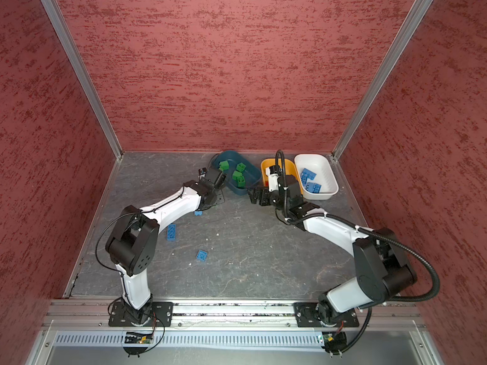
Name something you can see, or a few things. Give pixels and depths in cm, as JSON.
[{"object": "green brick", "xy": [237, 175], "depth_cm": 110.6}, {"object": "blue long brick", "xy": [201, 255], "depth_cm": 87.5}]
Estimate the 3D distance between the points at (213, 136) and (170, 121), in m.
0.229
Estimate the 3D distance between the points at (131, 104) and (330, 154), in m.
1.067
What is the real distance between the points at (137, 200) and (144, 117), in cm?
39.7
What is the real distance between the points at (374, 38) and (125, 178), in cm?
118.7
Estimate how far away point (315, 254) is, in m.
0.895
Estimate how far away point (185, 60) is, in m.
0.881
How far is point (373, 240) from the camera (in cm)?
49.4
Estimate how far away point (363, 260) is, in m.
0.464
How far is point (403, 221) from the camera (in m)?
0.826
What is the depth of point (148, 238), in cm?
47.6
